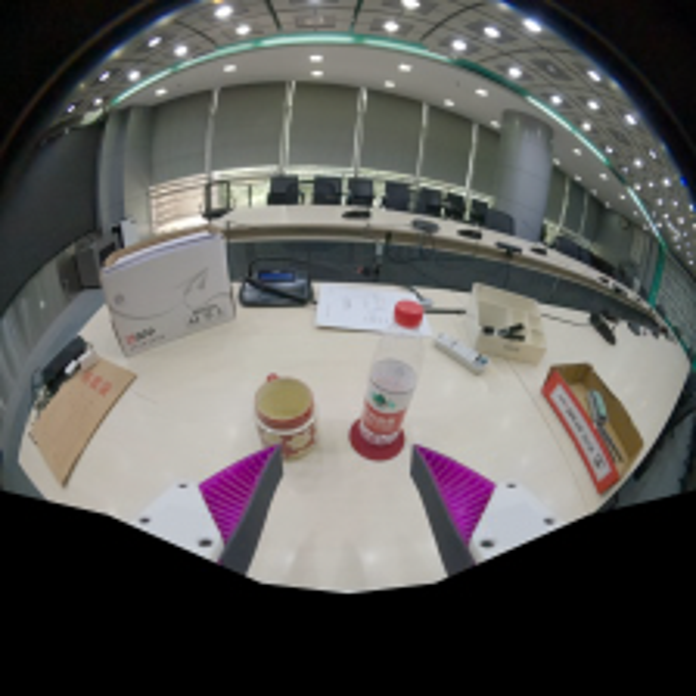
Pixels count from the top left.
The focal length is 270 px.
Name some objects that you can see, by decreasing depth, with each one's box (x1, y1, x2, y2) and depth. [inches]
1. black office chair: [469, 199, 488, 227], 202.9 in
2. black office chair: [444, 193, 466, 221], 197.7 in
3. black office chair: [416, 186, 441, 218], 181.3 in
4. black office chair: [348, 177, 373, 208], 171.1 in
5. black office chair: [382, 180, 410, 211], 168.7 in
6. black office chair: [314, 177, 342, 205], 162.9 in
7. black office chair: [267, 174, 304, 205], 153.4 in
8. black office chair: [485, 208, 516, 236], 112.8 in
9. white paper sheet: [317, 286, 432, 336], 28.2 in
10. beige storage box: [472, 283, 547, 364], 25.6 in
11. white remote control: [435, 332, 488, 373], 22.4 in
12. white cardboard box: [103, 230, 236, 357], 18.8 in
13. red round coaster: [348, 419, 404, 460], 16.2 in
14. ceramic mug: [255, 373, 317, 460], 13.2 in
15. plastic bottle: [351, 301, 423, 460], 12.1 in

